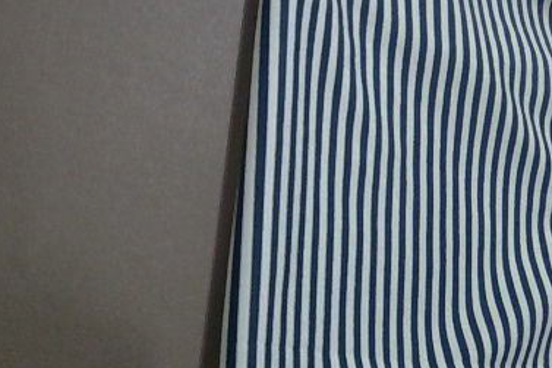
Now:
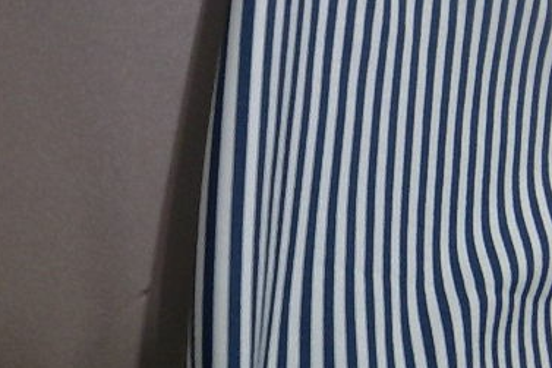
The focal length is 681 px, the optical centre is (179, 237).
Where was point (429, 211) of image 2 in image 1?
[420, 303]
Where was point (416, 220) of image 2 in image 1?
[409, 311]
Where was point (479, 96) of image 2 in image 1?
[457, 198]
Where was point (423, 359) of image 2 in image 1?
out of view
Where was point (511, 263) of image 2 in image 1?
[492, 340]
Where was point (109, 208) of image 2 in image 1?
[160, 331]
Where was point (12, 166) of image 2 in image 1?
[82, 305]
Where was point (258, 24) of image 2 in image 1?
[272, 165]
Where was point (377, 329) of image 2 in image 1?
out of view
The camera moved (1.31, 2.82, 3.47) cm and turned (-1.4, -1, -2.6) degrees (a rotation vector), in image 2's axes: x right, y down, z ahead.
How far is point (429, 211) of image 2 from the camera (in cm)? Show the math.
Same point in image 1: (420, 303)
Lens distortion: small
Without the rotation = (420, 303) rotated by (1.4, 1, 2.6) degrees = (430, 298)
Parallax in y = 298 - 211 = 87 px
Pixels from centre = 298 - 237 = 61 px
Depth = (focal length * move down - pixels from centre * move ahead) / parallax = (681 * 2.82 - 61 * 3.47) / 87 = (1920.42 - 211.67) / 87 = 1708.75 / 87 = 19.6 cm
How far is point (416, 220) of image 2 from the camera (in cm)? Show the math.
Same point in image 1: (409, 311)
Lens distortion: small
Without the rotation = (409, 311) rotated by (1.4, 1, 2.6) degrees = (418, 305)
Parallax in y = 305 - 220 = 85 px
Pixels from centre = 305 - 237 = 68 px
Depth = (focal length * move down - pixels from centre * move ahead) / parallax = (681 * 2.82 - 68 * 3.47) / 85 = (1920.42 - 235.96) / 85 = 1684.46 / 85 = 19.8 cm
